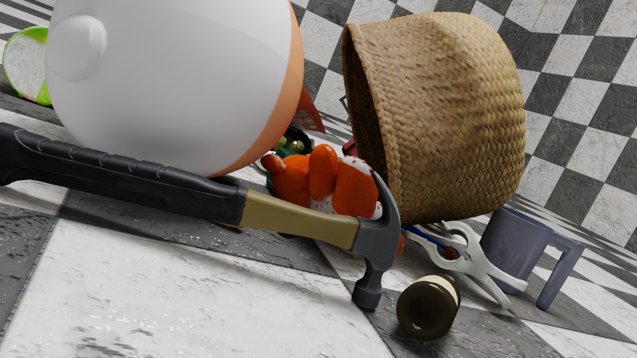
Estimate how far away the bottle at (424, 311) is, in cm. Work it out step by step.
Endpoints: (427, 274), (427, 341)
Actual size ~ 6.5 cm
Size in the image = 341 - 274 = 67 px
Focal length ~ 460 px
Distance from the camera = focal length * actual size / size in the image = 460 * 6.5 / 67 = 44.6 cm
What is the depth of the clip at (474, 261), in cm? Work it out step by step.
Endpoints: (421, 230), (503, 308)
Actual size ~ 14.0 cm
Size in the image = sqrt((503 - 421)**2 + (308 - 230)**2) = 113 px
Distance from the camera = focal length * actual size / size in the image = 460 * 14.0 / 113 = 57.0 cm
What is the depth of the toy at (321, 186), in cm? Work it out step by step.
Endpoints: (263, 167), (375, 184)
Actual size ~ 13.5 cm
Size in the image = sqrt((375 - 263)**2 + (184 - 167)**2) = 113 px
Distance from the camera = focal length * actual size / size in the image = 460 * 13.5 / 113 = 55.0 cm
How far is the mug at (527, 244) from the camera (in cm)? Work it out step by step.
Endpoints: (482, 235), (566, 278)
Actual size ~ 13.4 cm
Size in the image = sqrt((566 - 482)**2 + (278 - 235)**2) = 94 px
Distance from the camera = focal length * actual size / size in the image = 460 * 13.4 / 94 = 65.6 cm
